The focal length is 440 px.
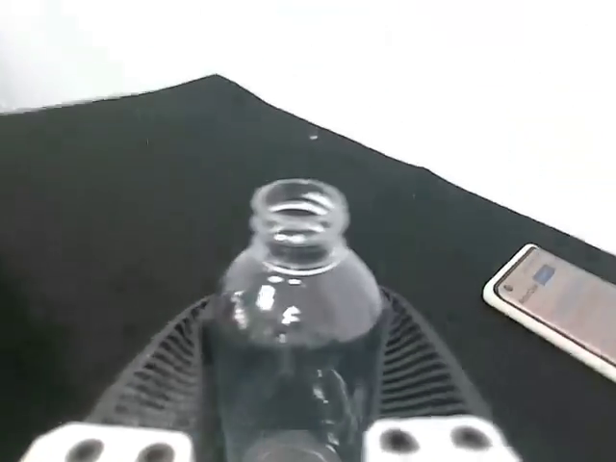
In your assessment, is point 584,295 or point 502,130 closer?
point 584,295

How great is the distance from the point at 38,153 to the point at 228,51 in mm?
276

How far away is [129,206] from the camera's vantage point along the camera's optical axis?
265 mm

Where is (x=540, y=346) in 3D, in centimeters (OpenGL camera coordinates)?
(12.2, -6.2, -22.5)

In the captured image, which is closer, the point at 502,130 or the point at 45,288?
the point at 45,288

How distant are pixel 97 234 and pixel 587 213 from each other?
1.138ft

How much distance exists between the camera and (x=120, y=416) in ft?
0.272

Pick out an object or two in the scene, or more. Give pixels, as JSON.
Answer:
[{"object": "uncapped bottle", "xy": [296, 260]}]

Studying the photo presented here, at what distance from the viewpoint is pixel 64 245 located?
232 millimetres

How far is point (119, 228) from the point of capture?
0.248 meters

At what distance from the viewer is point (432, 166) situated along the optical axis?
40.3 cm

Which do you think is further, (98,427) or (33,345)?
(33,345)

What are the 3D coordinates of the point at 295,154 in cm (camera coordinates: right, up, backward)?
(-0.6, 5.7, -35.0)

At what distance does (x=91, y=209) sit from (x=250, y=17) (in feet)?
1.022

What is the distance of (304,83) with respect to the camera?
456mm

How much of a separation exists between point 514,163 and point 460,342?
20.1cm

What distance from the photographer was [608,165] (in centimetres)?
32.3

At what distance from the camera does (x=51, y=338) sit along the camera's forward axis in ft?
0.617
